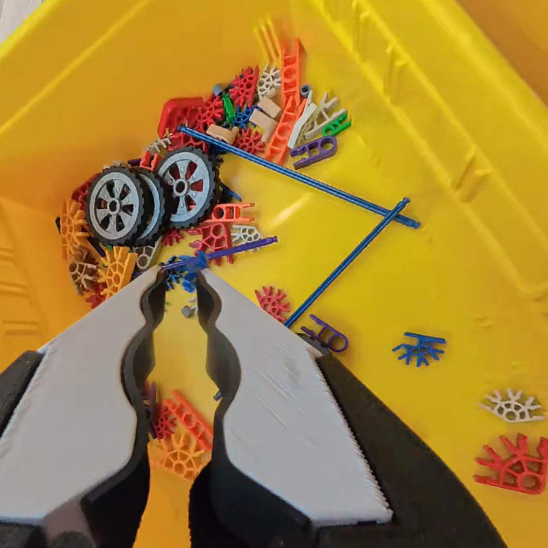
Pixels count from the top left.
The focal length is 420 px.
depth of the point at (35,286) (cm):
21.6
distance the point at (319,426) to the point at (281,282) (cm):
15.3
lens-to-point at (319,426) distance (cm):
8.0
